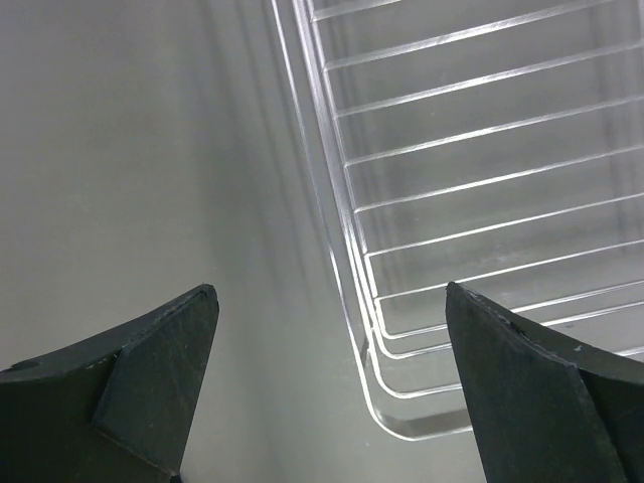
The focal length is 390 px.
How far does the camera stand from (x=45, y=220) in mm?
278

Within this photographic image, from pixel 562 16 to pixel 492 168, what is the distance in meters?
0.10

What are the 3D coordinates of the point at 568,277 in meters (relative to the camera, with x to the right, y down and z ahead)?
(0.171, 0.025, 0.277)

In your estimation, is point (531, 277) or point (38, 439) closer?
point (38, 439)

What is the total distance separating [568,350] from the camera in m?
0.08

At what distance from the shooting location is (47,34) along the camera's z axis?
0.849 ft

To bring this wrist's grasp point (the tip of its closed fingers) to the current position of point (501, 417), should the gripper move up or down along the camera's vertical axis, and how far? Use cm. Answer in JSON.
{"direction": "down", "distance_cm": 2.5}

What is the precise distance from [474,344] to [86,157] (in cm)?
27.6

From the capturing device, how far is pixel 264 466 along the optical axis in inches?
11.97

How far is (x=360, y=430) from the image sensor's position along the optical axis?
0.30 m

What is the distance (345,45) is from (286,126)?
0.07 m

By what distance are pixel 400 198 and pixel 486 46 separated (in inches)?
4.44

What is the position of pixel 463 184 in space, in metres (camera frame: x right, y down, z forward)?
(0.093, -0.039, 0.268)

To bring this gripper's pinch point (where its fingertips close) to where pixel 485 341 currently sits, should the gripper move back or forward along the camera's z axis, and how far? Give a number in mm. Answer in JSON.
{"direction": "back", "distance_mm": 40}

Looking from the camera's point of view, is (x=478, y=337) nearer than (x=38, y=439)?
No

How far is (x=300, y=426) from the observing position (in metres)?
0.30

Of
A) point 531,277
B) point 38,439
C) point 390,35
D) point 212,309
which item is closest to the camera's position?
point 38,439

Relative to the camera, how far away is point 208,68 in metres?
0.26

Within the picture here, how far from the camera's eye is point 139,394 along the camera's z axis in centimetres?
9.0

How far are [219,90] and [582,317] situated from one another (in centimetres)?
30.1

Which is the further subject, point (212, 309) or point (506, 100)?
point (506, 100)

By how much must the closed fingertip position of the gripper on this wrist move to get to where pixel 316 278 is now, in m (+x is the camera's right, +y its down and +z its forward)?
(-0.009, 0.006, 0.131)

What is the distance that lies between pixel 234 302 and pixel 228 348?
0.04 m

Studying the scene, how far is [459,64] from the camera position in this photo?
25.7cm

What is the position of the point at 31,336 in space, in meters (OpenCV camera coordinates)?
(-0.222, 0.071, 0.291)

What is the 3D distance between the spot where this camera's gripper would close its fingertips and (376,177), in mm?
139

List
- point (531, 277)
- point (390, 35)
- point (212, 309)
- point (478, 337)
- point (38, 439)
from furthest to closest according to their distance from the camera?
point (531, 277) → point (390, 35) → point (212, 309) → point (478, 337) → point (38, 439)
